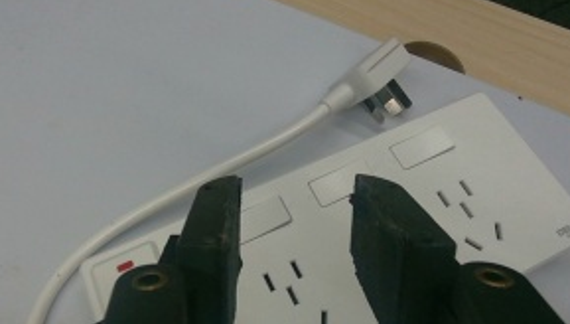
**If I drew a straight line from pixel 141,245 to pixel 0,255, how long would it be?
[A] 17.1 centimeters
[B] 36.7 centimeters
[C] 7.9 centimeters**
[C]

**the depth at pixel 0,255?
[A] 34.1 centimeters
[B] 19.5 centimeters
[C] 59.7 centimeters**
[B]

**How far back from the lens is pixel 569,125?
[A] 14.1 centimeters
[B] 8.1 centimeters
[C] 24.5 centimeters**
[C]

**distance camera pixel 456,315
[A] 14.7 centimeters
[B] 1.6 centimeters
[C] 3.4 centimeters
[D] 7.1 centimeters**
[D]

**How far is pixel 107,66 from where the picture was taken?
[A] 16.5 centimeters
[B] 25.2 centimeters
[C] 10.8 centimeters**
[B]

**Distance of pixel 141,245 from the lens?
[A] 17.5 centimeters
[B] 37.6 centimeters**
[A]

